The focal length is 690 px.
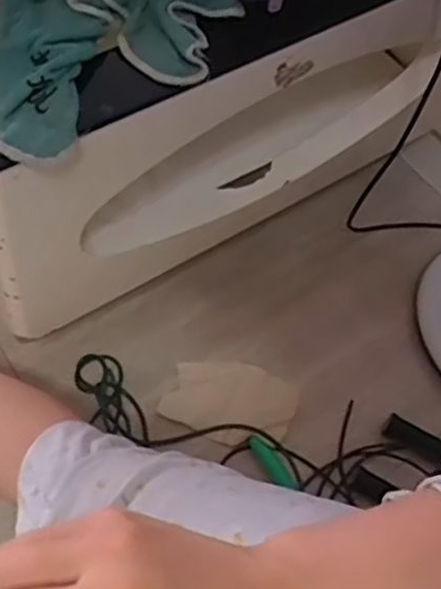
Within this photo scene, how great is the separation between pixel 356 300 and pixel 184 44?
0.496m

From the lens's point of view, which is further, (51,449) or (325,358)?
(325,358)

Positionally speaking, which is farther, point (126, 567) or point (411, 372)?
point (411, 372)

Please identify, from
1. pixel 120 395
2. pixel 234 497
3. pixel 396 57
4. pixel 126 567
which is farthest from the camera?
pixel 396 57

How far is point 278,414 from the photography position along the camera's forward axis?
0.872 meters

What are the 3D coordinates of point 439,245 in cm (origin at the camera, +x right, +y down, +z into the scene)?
(31.2, -7.2, 103.0)

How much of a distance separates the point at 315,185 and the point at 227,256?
0.489ft

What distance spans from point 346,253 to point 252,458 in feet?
1.049

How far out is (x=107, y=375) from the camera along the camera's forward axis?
0.867 metres

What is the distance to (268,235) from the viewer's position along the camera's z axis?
95.3 cm

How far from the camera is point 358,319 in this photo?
96.2 cm

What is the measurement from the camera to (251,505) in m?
0.533

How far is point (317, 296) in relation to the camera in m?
0.963

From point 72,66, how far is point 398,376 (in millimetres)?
597

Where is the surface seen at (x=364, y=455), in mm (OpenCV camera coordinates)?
(170, 191, 858)

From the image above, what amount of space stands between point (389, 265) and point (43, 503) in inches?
23.27

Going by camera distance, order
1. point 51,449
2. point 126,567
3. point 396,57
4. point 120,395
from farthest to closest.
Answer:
point 396,57
point 120,395
point 51,449
point 126,567

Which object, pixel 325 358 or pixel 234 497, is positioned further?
pixel 325 358

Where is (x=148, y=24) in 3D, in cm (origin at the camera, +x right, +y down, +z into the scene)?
(-6.2, -23.3, 58.2)

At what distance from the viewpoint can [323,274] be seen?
972 mm

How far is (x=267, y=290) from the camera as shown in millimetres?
949

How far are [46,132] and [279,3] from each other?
0.241 meters

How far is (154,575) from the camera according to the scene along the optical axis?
224 millimetres
